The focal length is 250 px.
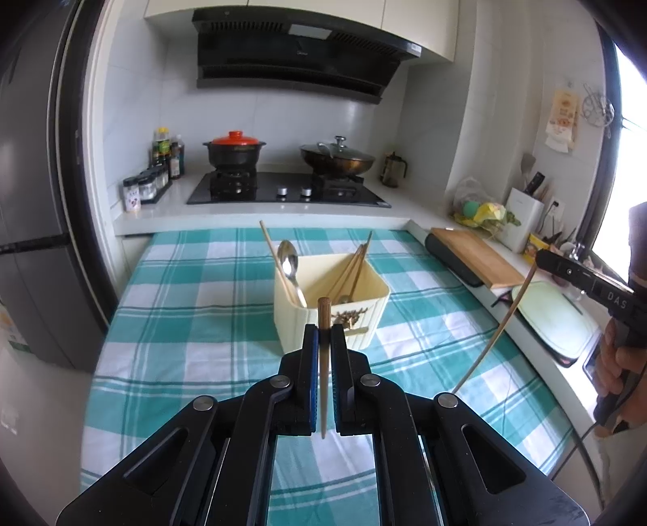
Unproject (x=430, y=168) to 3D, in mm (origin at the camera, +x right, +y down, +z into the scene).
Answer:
(512, -470, 1032)

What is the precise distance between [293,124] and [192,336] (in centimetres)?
109.8

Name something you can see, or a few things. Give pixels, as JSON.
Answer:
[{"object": "holder", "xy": [329, 307]}]

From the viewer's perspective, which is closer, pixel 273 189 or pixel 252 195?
pixel 252 195

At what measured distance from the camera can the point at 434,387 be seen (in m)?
0.369

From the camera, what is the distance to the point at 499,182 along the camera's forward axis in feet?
2.746

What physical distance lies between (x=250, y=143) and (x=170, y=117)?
53.6cm

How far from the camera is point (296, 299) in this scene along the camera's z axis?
404 mm

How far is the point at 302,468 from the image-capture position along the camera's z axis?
0.800ft

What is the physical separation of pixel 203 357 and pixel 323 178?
2.726 ft

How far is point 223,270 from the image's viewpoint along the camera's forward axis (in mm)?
561

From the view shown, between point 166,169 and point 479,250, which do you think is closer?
point 479,250

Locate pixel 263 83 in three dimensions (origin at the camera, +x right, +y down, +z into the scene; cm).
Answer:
(-25.5, -81.9, 86.6)

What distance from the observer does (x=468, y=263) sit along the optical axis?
62.0 centimetres

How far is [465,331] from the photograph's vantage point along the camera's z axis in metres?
0.494

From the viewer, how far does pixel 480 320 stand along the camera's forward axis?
53.2cm

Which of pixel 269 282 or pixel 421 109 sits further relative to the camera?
pixel 421 109

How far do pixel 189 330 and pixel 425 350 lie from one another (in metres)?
0.447
